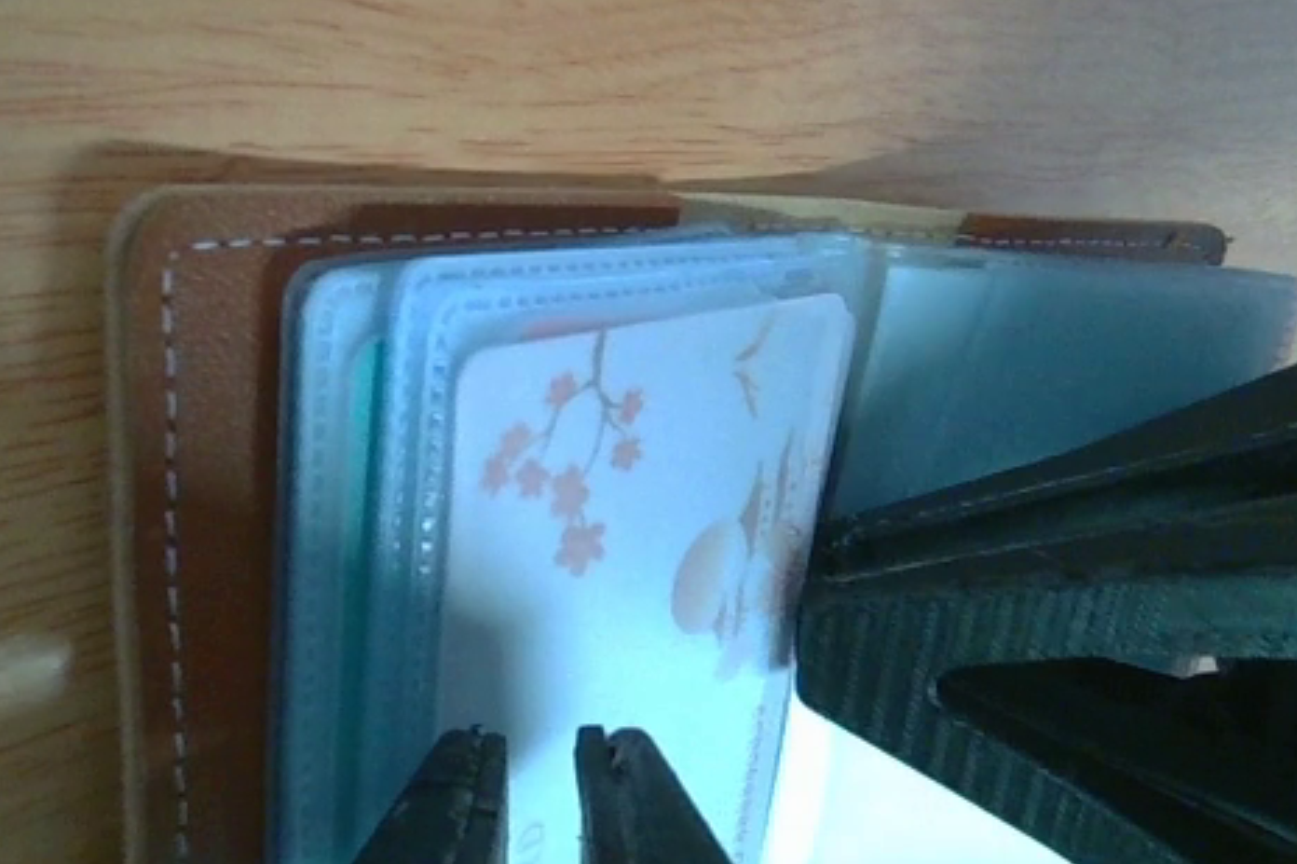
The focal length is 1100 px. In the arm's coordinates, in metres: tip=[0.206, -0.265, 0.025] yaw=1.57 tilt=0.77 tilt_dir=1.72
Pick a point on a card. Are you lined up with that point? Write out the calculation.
Card: pixel (641, 465)
Going straight down, the gripper lands at: (506, 763)
Error right in the image ≈ 0.017 m
Error up in the image ≈ 0.024 m
Image right, in the arm's axes = (cos(yaw), sin(yaw)) = (cos(1.57), sin(1.57)) = (0.001, 1.000)
Image up, in the arm's axes = (-sin(yaw), cos(yaw)) = (-1.000, 0.001)
Move = error right × image right + error up × image up = 0.017 × (0.001, 1.000) + 0.024 × (-1.000, 0.001) = (-0.024, 0.017) m
Target = tip + move = (0.206, -0.265) + (-0.024, 0.017) = (0.182, -0.248) m
Distance to move = √((-0.024)² + 0.017²) = 0.029 m
Lined up (within 0.02 m)? 0.029 ≥ 0.02, so no
